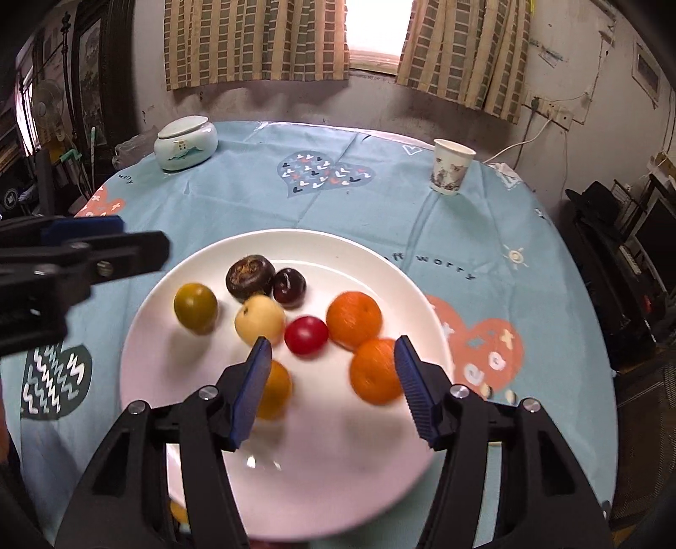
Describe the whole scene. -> A large pale plate of assorted fruit sits on a table covered with a light blue, heart-patterned cloth, with black gripper fingers reaching over it. A lidded jar and a patterned cup stand farther back on the table. Behind them are patterned curtains, a bright window and a worn wall with an outlet and cords.
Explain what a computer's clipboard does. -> It temporarily holds copied or cut content so that you can paste it somewhere else.
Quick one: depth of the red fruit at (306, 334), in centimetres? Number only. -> 18.3
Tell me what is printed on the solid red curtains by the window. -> The curtains aren't solid red; they are tan and brown with a striped, checked pattern.
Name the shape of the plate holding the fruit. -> Round
